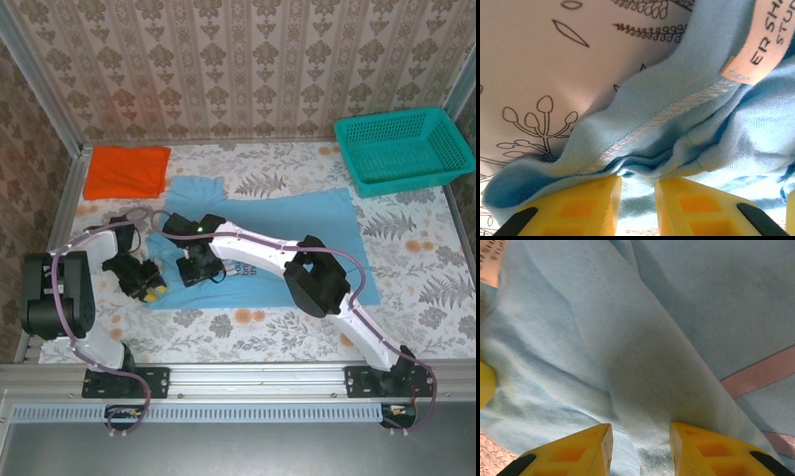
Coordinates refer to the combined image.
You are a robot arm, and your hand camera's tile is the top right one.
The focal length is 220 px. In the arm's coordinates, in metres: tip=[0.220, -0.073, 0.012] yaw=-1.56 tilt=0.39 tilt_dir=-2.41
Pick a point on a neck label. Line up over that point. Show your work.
Neck label: pixel (768, 28)
Where the gripper would land: (637, 181)
Error right in the picture ≈ 0.031 m
Error up in the picture ≈ 0.067 m
Picture right, in the arm's axes = (cos(yaw), sin(yaw)) = (cos(-1.56), sin(-1.56)) = (0.011, -1.000)
Picture up, in the arm's axes = (-sin(yaw), cos(yaw)) = (1.000, 0.011)
Move = error right × picture right + error up × picture up = 0.031 × (0.011, -1.000) + 0.067 × (1.000, 0.011) = (0.067, -0.030) m
New position = tip + move = (0.220, -0.073) + (0.067, -0.030) = (0.287, -0.103) m
Length of the move = √(0.067² + (-0.030)²) = 0.073 m
Lined up before moving (within 0.02 m)? 0.073 ≥ 0.02, so no
